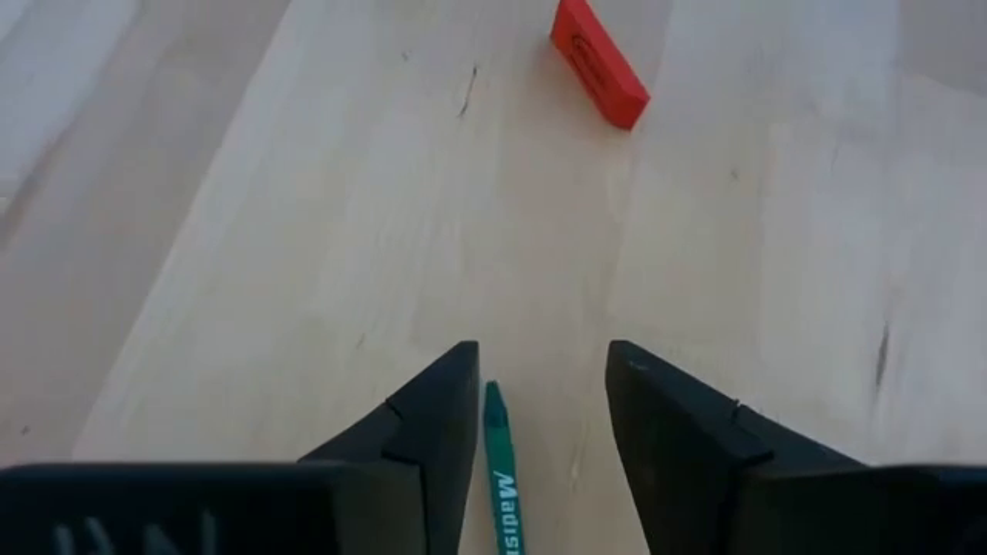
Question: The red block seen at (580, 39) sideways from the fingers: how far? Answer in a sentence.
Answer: The left/right gap between the gripper fingers and the red block seen at (580, 39) measures 0.02 meters to the right.

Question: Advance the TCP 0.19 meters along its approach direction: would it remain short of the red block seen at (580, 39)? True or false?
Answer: false

